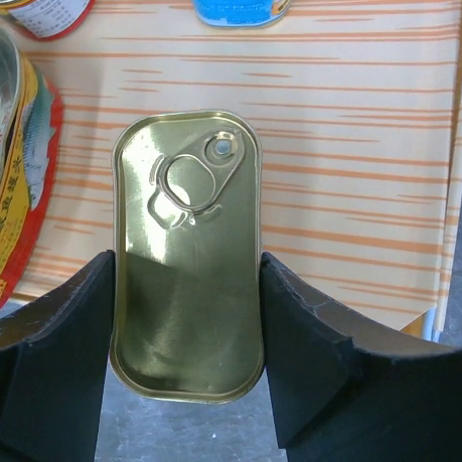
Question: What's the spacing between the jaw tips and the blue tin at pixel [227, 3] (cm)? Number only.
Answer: 12.4

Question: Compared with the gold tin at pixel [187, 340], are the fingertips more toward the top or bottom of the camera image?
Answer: top

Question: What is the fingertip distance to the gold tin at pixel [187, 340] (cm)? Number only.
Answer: 2.9

